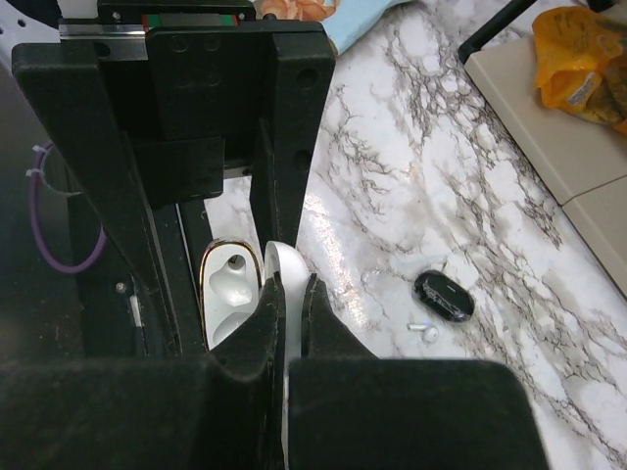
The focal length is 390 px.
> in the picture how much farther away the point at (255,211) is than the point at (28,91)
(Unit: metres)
0.092 m.
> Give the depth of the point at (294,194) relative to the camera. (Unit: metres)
0.160 m.
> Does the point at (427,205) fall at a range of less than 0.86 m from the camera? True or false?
True.
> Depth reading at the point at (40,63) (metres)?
0.102 m.
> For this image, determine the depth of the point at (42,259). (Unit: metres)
0.440 m.
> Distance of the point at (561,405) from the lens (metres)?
0.383 m.
